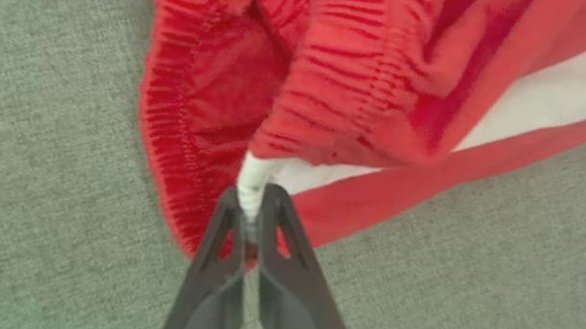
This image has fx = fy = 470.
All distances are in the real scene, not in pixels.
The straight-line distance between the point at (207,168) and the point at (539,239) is 121 millimeters.
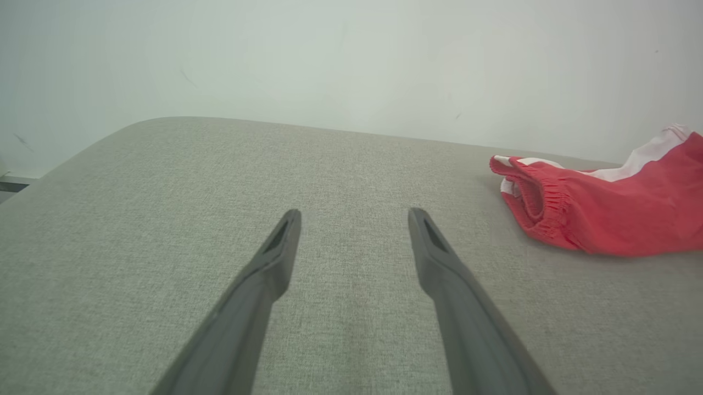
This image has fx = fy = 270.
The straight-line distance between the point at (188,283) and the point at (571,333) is 287 millimeters.
